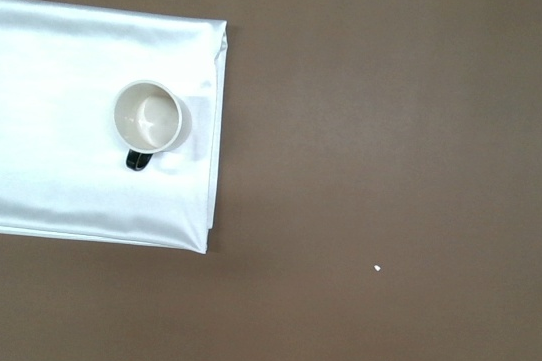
**Quick one: in the image, is the cup right of the cloth near (x=46, y=67) or left of it?**
Right.

**Quick one: the cup narrower than 6 centimetres? Reply YES or NO.**
NO.

